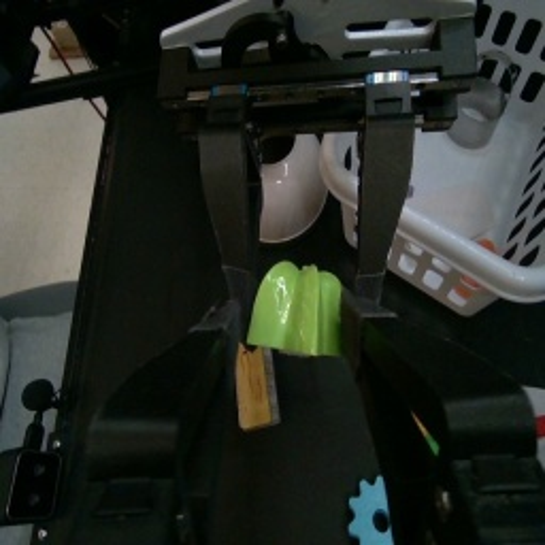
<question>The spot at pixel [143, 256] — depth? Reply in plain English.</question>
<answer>About 37.7 cm from the camera.</answer>
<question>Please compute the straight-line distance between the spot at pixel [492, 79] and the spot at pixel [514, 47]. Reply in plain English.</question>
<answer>I get 2.7 cm.</answer>
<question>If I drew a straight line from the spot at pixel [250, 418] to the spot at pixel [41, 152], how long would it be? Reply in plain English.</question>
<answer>That's roughly 154.7 cm.</answer>
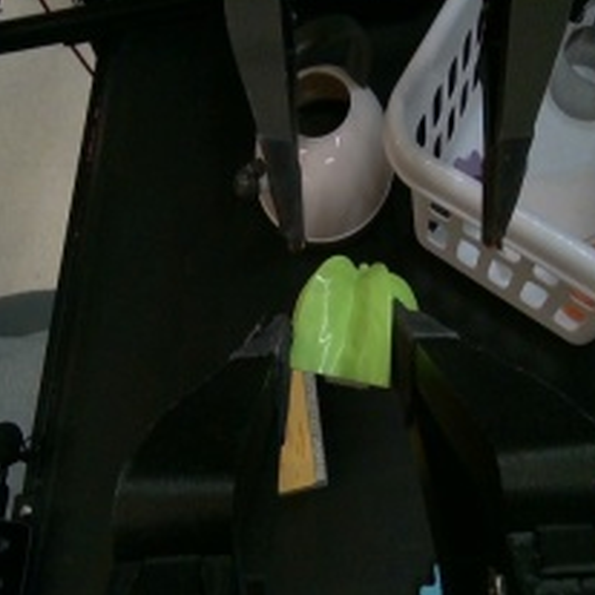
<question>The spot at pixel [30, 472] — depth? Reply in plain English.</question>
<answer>About 33.8 cm from the camera.</answer>
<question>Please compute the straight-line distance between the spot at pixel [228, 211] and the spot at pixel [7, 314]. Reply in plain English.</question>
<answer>I get 28.0 cm.</answer>
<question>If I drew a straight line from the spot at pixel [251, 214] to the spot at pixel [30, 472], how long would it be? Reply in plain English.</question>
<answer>That's roughly 21.9 cm.</answer>
